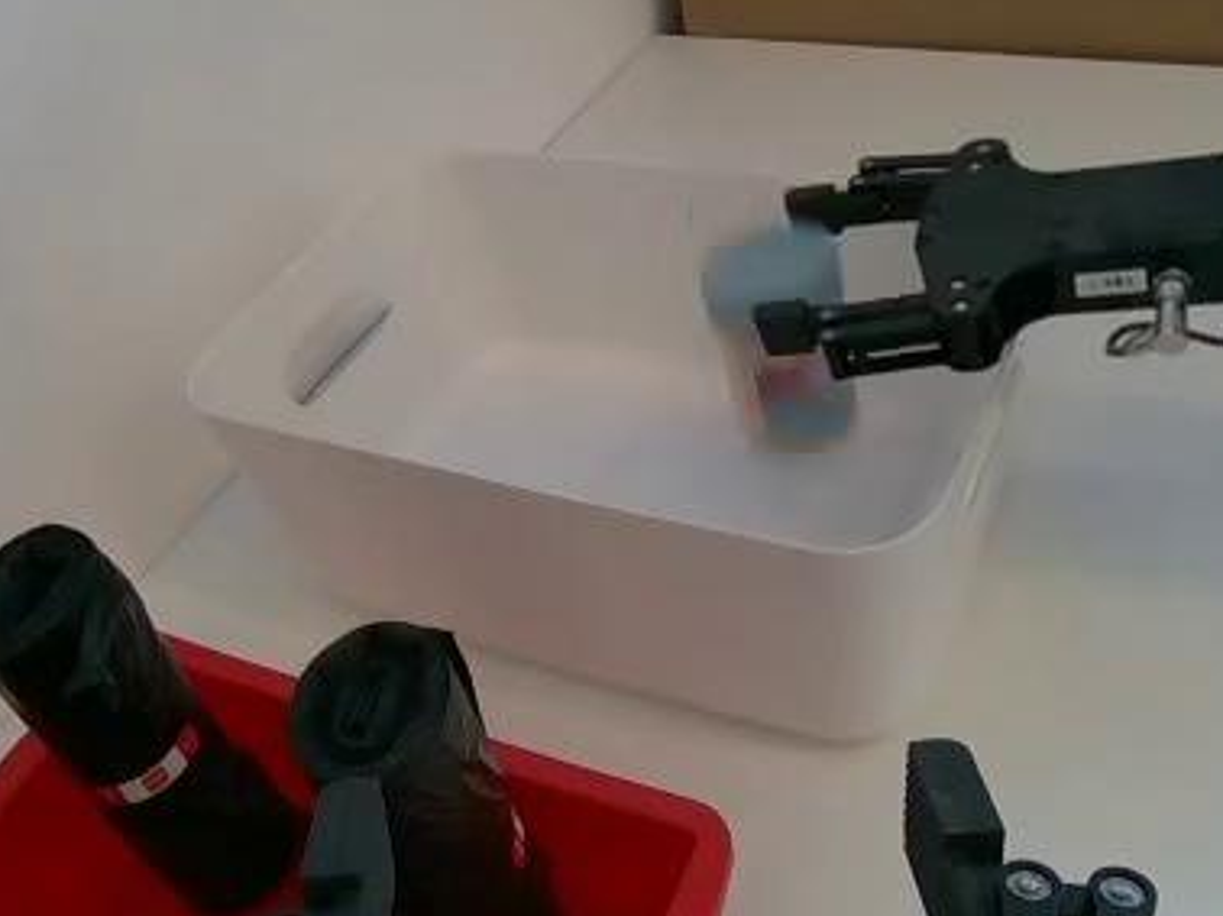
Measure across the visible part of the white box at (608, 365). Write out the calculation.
Actual size ≈ 21.6 cm
Opposite edges: (530, 657), (661, 169)
Size in pixels = √((661 − 530)² + (657 − 169)²) = 505 px
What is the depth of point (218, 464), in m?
0.62
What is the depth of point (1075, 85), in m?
0.77
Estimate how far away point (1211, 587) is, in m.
0.48
